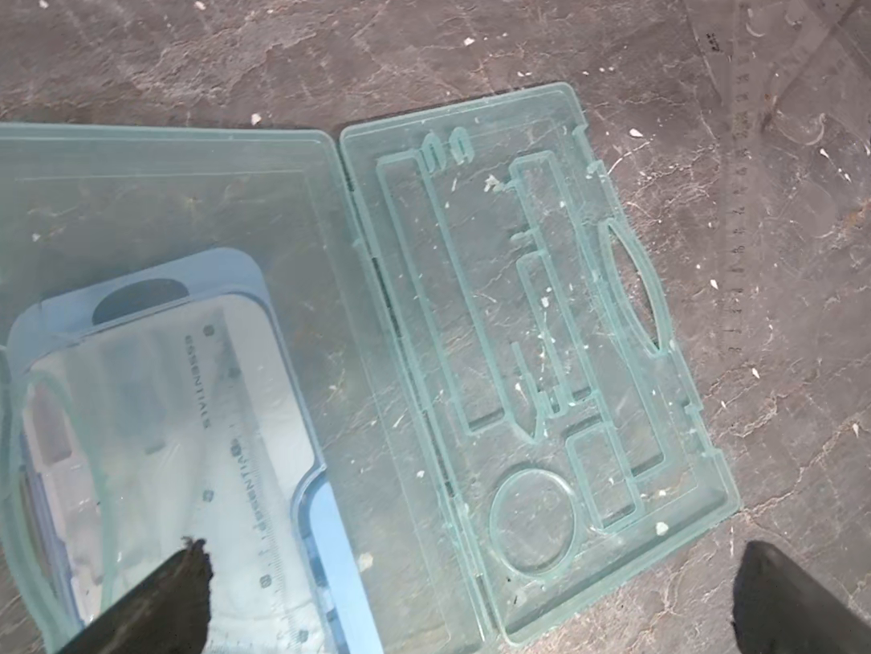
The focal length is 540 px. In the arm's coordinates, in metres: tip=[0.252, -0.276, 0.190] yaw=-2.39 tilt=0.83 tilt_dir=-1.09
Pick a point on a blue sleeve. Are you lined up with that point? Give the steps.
Blue sleeve: pixel (338, 569)
Where the gripper would land, going straight down: (369, 514)
Error right in the picture ~ -0.014 m
Error up in the picture ~ -0.018 m
Picture right, in the arm's axes = (cos(yaw), sin(yaw)) = (cos(-2.39), sin(-2.39)) = (-0.731, -0.683)
Picture up, in the arm's axes = (-sin(yaw), cos(yaw)) = (0.683, -0.731)
Move = error right * picture right + error up * picture up = -0.014 * (-0.731, -0.683) + (-0.018) * (0.683, -0.731) = (-0.002, 0.023) m
New position = tip + move = (0.252, -0.276) + (-0.002, 0.023) = (0.250, -0.253) m
Length of the move = sqrt((-0.002)**2 + 0.023**2) = 0.023 m
Lined up (within 0.02 m)? 0.023 >= 0.02, so no
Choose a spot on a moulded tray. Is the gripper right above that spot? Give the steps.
Moulded tray: pixel (539, 320)
Where the gripper would land, going straight down: (369, 514)
Error right in the picture ~ 0.089 m
Error up in the picture ~ 0.094 m
Picture right, in the arm's axes = (cos(yaw), sin(yaw)) = (cos(-2.39), sin(-2.39)) = (-0.731, -0.683)
Picture up, in the arm's axes = (-sin(yaw), cos(yaw)) = (0.683, -0.731)
Move = error right * picture right + error up * picture up = 0.089 * (-0.731, -0.683) + 0.094 * (0.683, -0.731) = (-0.001, -0.130) m
New position = tip + move = (0.252, -0.276) + (-0.001, -0.130) = (0.251, -0.406) m
Length of the move = sqrt((-0.001)**2 + (-0.130)**2) = 0.130 m
Lined up (within 0.02 m)? 0.130 >= 0.02, so no
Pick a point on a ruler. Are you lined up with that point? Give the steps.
Ruler: pixel (781, 67)
Where the gripper would land, going straight down: (369, 514)
Error right in the picture ~ 0.294 m
Error up in the picture ~ 0.292 m
Picture right, in the arm's axes = (cos(yaw), sin(yaw)) = (cos(-2.39), sin(-2.39)) = (-0.731, -0.683)
Picture up, in the arm's axes = (-sin(yaw), cos(yaw)) = (0.683, -0.731)
Move = error right * picture right + error up * picture up = 0.294 * (-0.731, -0.683) + 0.292 * (0.683, -0.731) = (-0.015, -0.414) m
New position = tip + move = (0.252, -0.276) + (-0.015, -0.414) = (0.237, -0.690) m
Length of the move = sqrt((-0.015)**2 + (-0.414)**2) = 0.414 m
Lined up (within 0.02 m)? 0.414 >= 0.02, so no
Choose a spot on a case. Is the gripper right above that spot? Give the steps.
Case: pixel (140, 192)
Where the gripper would land, going straight down: (369, 514)
Error right in the picture ~ -0.119 m
Error up in the picture ~ 0.140 m
Picture right, in the arm's axes = (cos(yaw), sin(yaw)) = (cos(-2.39), sin(-2.39)) = (-0.731, -0.683)
Picture up, in the arm's axes = (-sin(yaw), cos(yaw)) = (0.683, -0.731)
Move = error right * picture right + error up * picture up = -0.119 * (-0.731, -0.683) + 0.140 * (0.683, -0.731) = (0.183, -0.021) m
New position = tip + move = (0.252, -0.276) + (0.183, -0.021) = (0.435, -0.297) m
Length of the move = sqrt(0.183**2 + (-0.021)**2) = 0.184 m
Lined up (within 0.02 m)? 0.184 >= 0.02, so no
